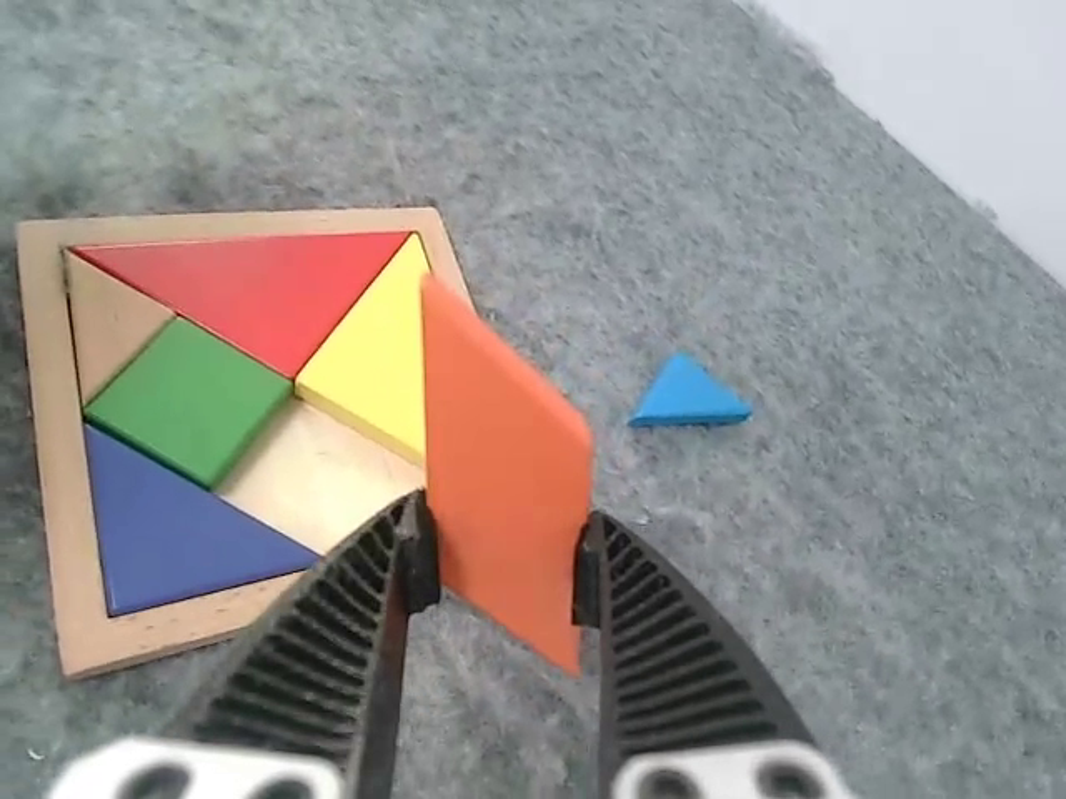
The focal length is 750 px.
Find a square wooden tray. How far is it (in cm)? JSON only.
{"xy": [44, 448], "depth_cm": 18.9}
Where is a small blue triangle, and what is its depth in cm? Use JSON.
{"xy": [687, 395], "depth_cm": 25.5}
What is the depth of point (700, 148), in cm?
34.2
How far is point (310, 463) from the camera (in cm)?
20.9
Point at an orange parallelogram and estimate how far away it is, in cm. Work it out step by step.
Location: (502, 488)
Edge pixels: (427, 476), (592, 472)
Size in the image = sqrt((592 - 427)^2 + (476 - 472)^2) = 165 px
Physical size ≈ 3.0 cm
Depth = focal length * physical size / size in the image = 750 * 3.0 / 165 = 13.6 cm
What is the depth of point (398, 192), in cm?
27.6
